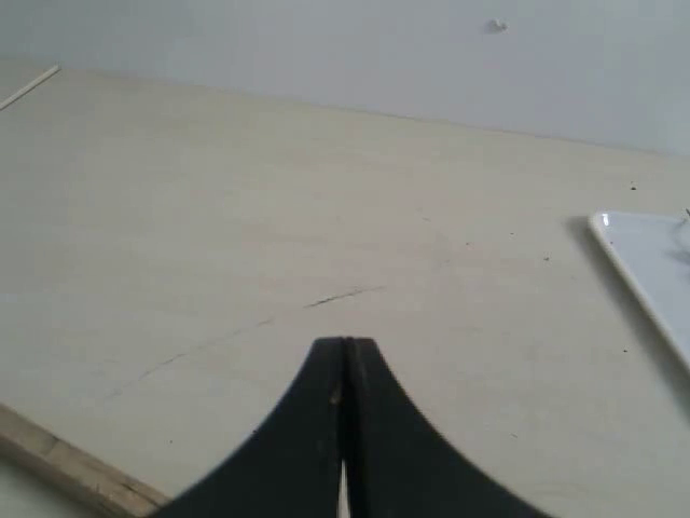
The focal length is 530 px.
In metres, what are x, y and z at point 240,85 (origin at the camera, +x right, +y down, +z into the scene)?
(-0.128, -0.187, 0.667)

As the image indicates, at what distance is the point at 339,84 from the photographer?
66.1cm

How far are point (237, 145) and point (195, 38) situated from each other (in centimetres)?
16.9

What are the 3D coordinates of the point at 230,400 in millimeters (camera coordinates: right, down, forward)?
(-65, 95, 306)

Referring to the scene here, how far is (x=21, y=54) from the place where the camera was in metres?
0.66

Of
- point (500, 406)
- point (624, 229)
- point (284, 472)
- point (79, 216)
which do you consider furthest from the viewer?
point (624, 229)

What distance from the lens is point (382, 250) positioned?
442mm

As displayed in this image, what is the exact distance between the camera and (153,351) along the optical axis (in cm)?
32.7

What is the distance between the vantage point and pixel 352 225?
0.47 m

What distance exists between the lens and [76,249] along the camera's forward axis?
39.4 cm

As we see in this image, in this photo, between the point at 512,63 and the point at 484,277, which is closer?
the point at 484,277

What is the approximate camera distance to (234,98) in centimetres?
66.2

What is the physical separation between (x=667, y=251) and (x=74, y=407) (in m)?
0.50

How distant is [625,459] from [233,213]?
1.093 feet

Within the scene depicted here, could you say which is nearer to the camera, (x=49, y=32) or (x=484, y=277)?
(x=484, y=277)

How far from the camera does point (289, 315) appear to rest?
367 mm

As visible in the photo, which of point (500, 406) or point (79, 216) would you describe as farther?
point (79, 216)

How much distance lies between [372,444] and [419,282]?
0.34 meters

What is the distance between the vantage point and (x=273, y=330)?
0.35 metres

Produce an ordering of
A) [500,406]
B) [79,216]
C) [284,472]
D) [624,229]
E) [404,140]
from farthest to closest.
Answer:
[404,140] > [624,229] > [79,216] > [500,406] > [284,472]

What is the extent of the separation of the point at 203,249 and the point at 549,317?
10.57 inches

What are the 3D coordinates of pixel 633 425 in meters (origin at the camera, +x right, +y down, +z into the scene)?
(0.178, 0.117, 0.329)

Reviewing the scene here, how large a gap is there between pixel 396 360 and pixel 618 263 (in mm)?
235
